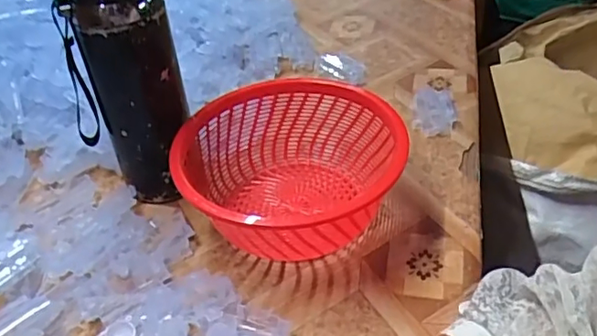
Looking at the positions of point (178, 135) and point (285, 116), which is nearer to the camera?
point (178, 135)

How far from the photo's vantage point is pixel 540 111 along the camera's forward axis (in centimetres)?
72.5

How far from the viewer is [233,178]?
54.0 centimetres

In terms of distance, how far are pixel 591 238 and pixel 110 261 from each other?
1.863 feet

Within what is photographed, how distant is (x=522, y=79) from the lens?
0.742 metres

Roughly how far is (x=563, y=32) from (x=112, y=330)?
32.46 inches

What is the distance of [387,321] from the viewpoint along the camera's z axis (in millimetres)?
418

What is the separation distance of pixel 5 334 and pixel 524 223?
60.0 cm

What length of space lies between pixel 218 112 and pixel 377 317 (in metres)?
0.224

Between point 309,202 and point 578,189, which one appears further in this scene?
point 578,189

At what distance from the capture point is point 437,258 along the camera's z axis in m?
0.462

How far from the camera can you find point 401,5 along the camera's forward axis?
2.668 ft

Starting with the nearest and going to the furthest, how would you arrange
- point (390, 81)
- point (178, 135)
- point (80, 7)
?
1. point (80, 7)
2. point (178, 135)
3. point (390, 81)

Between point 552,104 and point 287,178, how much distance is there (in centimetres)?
38.1

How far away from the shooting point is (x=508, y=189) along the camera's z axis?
2.414ft

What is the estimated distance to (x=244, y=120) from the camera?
536 millimetres

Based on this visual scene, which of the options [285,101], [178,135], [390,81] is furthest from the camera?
[390,81]

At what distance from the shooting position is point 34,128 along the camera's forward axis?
0.580m

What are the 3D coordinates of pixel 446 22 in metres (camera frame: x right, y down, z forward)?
(0.191, -0.187, 0.747)

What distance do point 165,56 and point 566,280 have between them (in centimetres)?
33.0

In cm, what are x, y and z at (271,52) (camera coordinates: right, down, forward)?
(-3.2, -13.6, 68.0)

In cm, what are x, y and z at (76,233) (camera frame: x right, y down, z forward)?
(-18.6, 5.5, 48.5)

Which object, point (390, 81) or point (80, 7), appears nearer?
point (80, 7)
